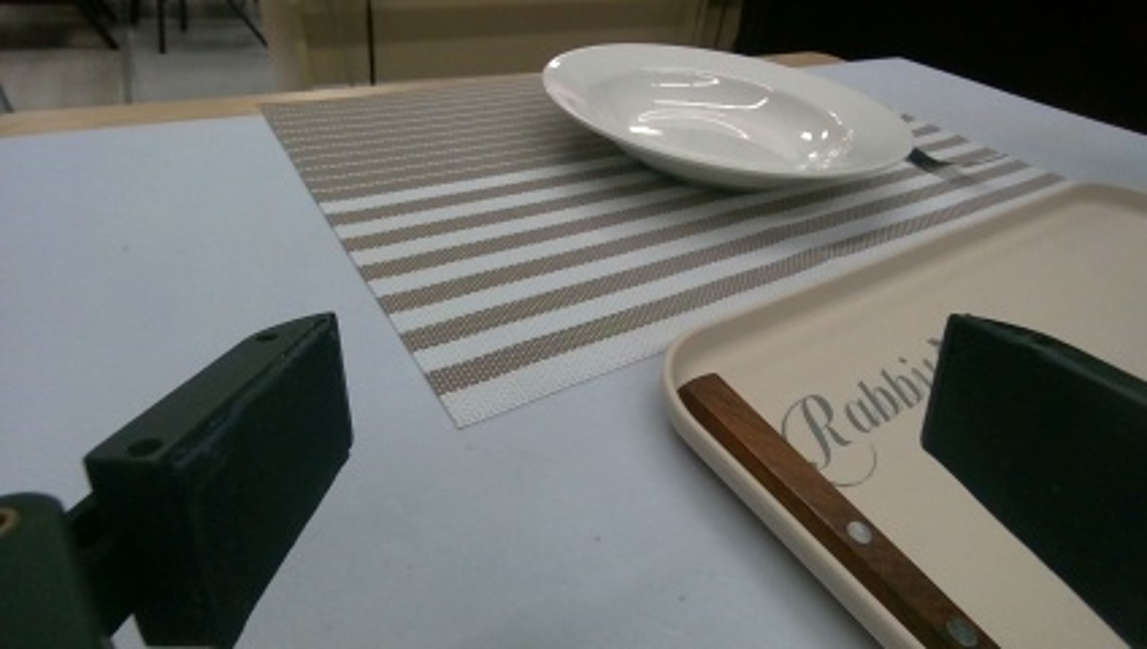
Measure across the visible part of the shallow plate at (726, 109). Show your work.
Real size ≈ 19.4 cm
Edge pixels: (547, 90), (910, 150)
Size in the image = √((910 − 547)² + (150 − 90)²) = 368 px
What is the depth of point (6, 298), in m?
0.201
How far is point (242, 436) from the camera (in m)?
0.064
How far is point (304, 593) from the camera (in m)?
0.135
